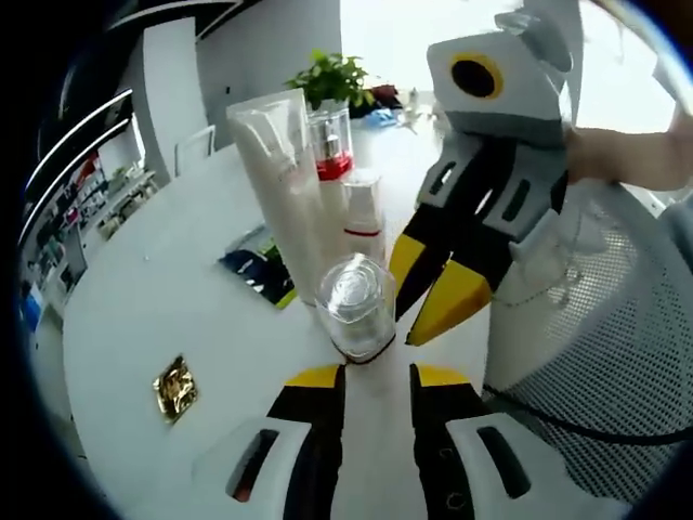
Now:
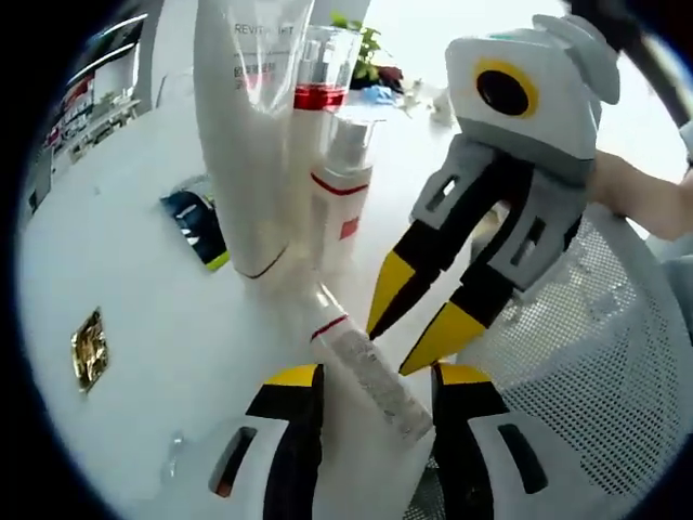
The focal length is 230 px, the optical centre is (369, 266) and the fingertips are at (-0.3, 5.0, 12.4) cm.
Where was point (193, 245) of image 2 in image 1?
[260, 291]
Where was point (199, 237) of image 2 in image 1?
[264, 284]
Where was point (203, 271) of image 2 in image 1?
[272, 310]
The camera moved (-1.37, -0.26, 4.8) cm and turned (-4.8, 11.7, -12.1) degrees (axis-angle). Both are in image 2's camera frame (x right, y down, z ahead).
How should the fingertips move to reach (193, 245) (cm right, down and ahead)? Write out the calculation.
Match in image 1: (260, 291)
Lens distortion: too large to triangulate
Depth: about 15.8 cm
Right of the camera: about -15.5 cm
Down from the camera: about -1.9 cm
Offset = (right, down, depth) - fingertips = (-15.5, -1.9, 15.8) - (-0.3, 5.0, 12.4) = (-15.2, -6.9, 3.4) cm
If I closed now, would that point be between the fingertips? no
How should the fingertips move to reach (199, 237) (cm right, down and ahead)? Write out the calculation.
Match in image 1: (264, 284)
Lens distortion: too large to triangulate
Depth: about 16.4 cm
Right of the camera: about -15.3 cm
Down from the camera: about -2.6 cm
Offset = (right, down, depth) - fingertips = (-15.3, -2.6, 16.4) - (-0.3, 5.0, 12.4) = (-15.0, -7.6, 4.0) cm
If I closed now, would that point be between the fingertips? no
